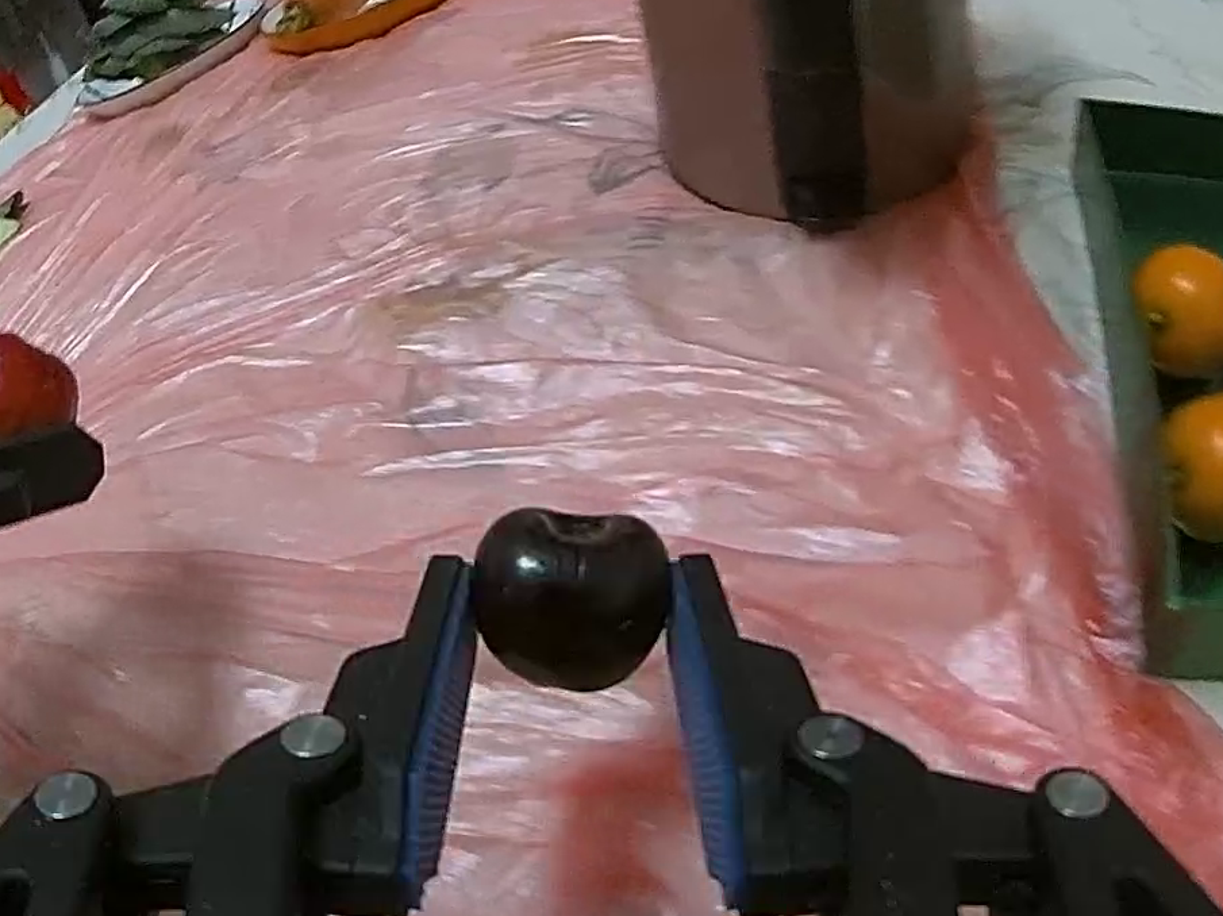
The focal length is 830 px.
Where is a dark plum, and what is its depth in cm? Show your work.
Pixel: (573, 599)
Edges: (563, 690), (577, 513)
Apparent size = sqrt((577 - 563)**2 + (690 - 513)**2) = 178 px
Actual size ~ 2.5 cm
Distance = focal length * actual size / apparent size = 830 * 2.5 / 178 = 11.7 cm
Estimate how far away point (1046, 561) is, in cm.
16.6
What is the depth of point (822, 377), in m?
0.234
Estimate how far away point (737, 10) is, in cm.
26.8
